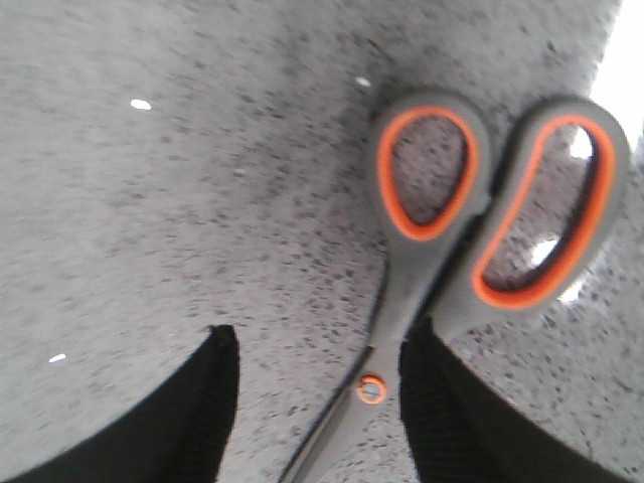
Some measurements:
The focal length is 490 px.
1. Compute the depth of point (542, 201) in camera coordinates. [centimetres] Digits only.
16.2
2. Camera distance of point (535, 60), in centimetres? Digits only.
15.1
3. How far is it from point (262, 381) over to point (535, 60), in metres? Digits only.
0.160
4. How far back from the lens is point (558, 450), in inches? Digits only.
2.7
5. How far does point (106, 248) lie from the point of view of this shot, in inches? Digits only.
8.6
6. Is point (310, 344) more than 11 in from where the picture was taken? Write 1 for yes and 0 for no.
0
